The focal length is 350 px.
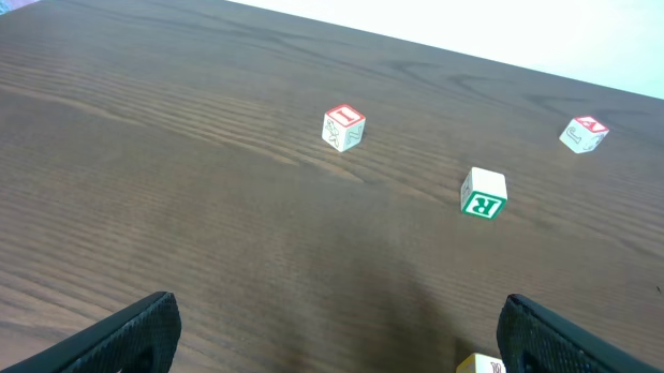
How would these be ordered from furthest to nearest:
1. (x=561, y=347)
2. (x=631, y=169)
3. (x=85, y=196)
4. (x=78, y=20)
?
(x=78, y=20) > (x=631, y=169) > (x=85, y=196) > (x=561, y=347)

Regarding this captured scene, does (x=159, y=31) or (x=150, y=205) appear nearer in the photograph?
(x=150, y=205)

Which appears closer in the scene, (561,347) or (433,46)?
(561,347)

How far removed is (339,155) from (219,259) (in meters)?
0.153

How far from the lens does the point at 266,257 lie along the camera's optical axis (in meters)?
0.255

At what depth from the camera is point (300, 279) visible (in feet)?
0.807

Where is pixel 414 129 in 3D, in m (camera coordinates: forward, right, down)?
(0.392, 0.093, -0.065)

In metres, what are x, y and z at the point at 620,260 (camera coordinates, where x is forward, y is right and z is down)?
(0.294, 0.249, 0.064)

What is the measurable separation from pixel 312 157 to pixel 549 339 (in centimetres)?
27.9

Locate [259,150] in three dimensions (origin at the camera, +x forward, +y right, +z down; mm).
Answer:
(335, -70, -34)

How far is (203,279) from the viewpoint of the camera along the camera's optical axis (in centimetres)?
23.7

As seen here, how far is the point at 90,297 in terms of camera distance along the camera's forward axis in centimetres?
21.9

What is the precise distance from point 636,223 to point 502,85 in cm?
25.3

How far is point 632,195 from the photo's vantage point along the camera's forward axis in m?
0.358

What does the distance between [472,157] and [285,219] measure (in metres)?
0.215

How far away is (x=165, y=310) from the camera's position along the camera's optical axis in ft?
0.299

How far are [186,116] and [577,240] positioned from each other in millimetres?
391

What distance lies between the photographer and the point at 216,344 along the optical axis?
20.9cm

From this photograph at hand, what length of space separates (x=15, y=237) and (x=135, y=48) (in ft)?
0.952

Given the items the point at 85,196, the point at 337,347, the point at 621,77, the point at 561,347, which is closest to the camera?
the point at 561,347

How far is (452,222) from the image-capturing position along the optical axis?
0.301m

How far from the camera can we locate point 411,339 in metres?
0.225

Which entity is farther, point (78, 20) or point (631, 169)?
point (78, 20)
